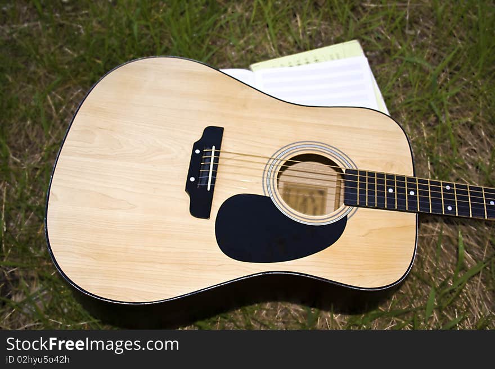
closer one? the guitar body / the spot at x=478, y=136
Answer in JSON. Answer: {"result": "guitar body"}
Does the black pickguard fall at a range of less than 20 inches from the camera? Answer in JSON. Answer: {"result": false}
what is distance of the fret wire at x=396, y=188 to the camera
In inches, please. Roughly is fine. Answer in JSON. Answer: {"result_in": 32}
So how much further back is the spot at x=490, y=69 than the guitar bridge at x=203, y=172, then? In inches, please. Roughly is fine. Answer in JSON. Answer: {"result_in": 10}
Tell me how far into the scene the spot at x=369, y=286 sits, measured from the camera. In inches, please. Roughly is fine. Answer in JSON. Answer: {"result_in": 31}
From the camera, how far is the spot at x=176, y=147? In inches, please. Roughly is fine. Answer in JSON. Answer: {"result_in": 32}
